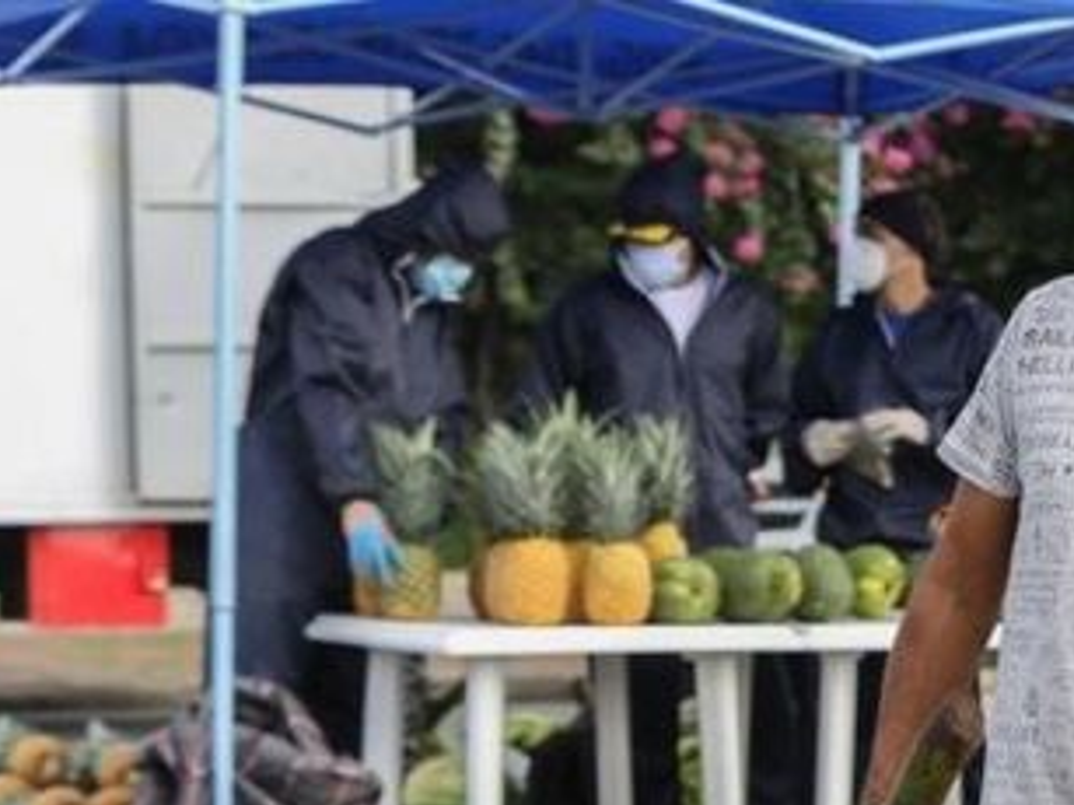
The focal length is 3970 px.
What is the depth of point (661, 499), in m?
9.758
